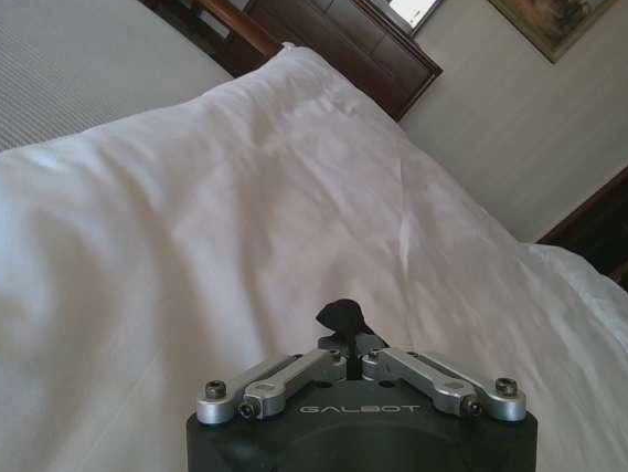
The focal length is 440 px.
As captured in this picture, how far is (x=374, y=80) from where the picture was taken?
2.68 metres

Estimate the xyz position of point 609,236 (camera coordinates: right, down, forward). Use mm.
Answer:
(2228, 0, 3203)

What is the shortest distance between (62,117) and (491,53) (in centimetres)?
302.7

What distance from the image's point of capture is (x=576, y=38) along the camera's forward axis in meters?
2.84

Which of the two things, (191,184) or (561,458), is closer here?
(191,184)

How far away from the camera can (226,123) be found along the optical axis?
1.488 feet

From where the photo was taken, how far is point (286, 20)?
2.60 meters

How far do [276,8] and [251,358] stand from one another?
9.011 ft

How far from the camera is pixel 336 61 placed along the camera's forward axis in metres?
2.67

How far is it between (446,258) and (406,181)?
207mm

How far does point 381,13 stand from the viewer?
253.7 centimetres

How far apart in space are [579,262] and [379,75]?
1698 millimetres

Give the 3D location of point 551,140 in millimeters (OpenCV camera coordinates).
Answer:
(1730, -692, 3126)

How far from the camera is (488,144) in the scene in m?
3.20

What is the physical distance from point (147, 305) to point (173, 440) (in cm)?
6.7

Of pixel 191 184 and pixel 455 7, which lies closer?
pixel 191 184

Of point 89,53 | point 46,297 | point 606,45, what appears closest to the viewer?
point 46,297

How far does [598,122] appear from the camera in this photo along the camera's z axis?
9.948 ft

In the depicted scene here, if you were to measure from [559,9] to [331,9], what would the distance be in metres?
1.51

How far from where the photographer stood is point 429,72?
2.62m

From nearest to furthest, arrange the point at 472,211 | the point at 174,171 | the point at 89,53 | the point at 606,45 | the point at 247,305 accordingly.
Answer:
the point at 247,305
the point at 174,171
the point at 89,53
the point at 472,211
the point at 606,45

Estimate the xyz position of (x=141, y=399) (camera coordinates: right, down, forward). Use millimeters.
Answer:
(-69, 66, 174)

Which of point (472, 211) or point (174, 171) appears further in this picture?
point (472, 211)
